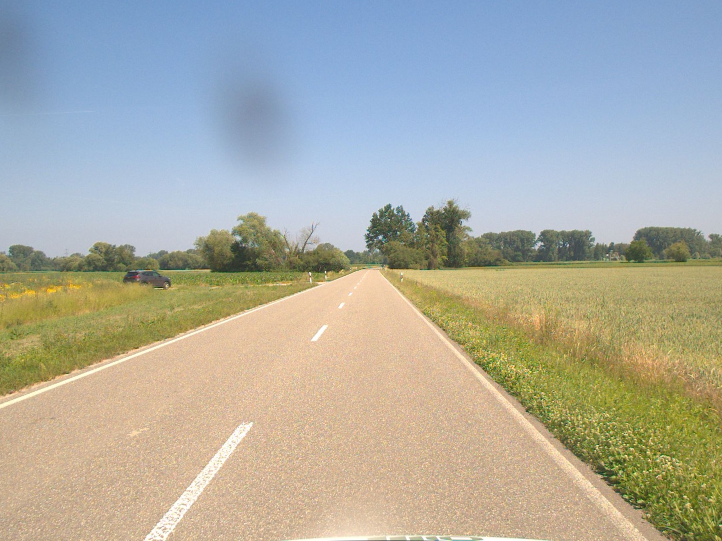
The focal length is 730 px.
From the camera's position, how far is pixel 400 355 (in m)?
12.7

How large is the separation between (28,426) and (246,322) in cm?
1276

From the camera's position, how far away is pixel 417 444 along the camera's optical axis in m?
6.31

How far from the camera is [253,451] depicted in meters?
6.15

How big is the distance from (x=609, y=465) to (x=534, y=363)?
444cm

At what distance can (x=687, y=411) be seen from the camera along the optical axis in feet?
21.5

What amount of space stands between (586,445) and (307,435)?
8.04 feet

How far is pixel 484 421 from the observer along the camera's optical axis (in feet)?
23.9

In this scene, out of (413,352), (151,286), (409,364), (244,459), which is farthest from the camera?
(151,286)

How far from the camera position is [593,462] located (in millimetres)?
5849

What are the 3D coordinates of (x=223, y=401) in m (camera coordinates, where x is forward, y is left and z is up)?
(8.37, 1.57, -1.42)

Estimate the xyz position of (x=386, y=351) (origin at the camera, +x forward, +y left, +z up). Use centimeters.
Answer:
(1336, -48, -143)

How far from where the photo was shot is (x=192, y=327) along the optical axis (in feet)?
58.8

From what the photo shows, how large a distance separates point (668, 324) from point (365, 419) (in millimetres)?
13398

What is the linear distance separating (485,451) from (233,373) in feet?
17.0

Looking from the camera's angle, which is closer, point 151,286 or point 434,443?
point 434,443

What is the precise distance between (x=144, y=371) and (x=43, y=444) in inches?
175

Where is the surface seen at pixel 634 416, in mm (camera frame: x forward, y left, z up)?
(6408, -2437, -1243)

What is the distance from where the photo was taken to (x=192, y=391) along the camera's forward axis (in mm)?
8990

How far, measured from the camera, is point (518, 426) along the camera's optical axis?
23.1ft

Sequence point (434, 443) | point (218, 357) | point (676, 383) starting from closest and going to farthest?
point (434, 443), point (676, 383), point (218, 357)

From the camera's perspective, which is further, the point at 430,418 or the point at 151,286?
the point at 151,286

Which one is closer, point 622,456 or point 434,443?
point 622,456
